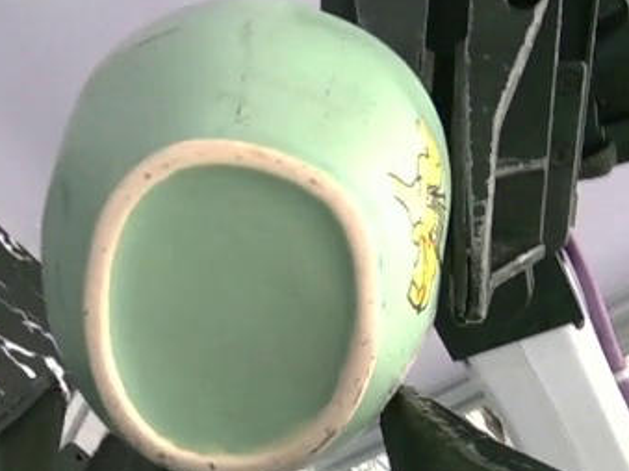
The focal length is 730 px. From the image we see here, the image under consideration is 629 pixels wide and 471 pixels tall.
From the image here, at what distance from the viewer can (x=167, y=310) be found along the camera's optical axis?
97 mm

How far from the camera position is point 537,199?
0.20 m

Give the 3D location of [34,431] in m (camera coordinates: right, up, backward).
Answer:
(-0.047, -0.033, -0.116)

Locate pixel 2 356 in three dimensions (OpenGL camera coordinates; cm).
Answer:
(-25.8, -10.0, -56.8)

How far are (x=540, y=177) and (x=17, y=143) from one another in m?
0.58

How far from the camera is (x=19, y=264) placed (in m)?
0.65

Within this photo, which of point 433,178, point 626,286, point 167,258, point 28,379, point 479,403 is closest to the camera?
point 167,258

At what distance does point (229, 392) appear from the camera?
0.10 metres

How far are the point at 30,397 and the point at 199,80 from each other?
0.07 metres

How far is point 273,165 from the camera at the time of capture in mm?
94

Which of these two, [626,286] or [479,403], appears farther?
[479,403]

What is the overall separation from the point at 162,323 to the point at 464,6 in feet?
0.37

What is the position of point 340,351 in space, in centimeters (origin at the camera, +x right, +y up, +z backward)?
(0.3, -1.6, -9.9)

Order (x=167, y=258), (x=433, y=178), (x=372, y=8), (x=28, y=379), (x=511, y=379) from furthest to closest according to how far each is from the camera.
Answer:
1. (x=28, y=379)
2. (x=511, y=379)
3. (x=372, y=8)
4. (x=433, y=178)
5. (x=167, y=258)

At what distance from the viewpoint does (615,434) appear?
13.43 inches

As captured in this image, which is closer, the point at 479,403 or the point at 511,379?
the point at 511,379

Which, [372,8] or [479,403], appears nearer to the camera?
[372,8]

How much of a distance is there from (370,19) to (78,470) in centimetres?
49.0

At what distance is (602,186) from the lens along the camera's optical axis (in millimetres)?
665

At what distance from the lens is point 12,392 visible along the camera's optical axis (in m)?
0.56

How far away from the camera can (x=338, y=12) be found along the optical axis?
197mm

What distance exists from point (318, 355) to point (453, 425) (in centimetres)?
3.3

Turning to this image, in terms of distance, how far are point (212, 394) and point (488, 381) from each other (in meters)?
0.25
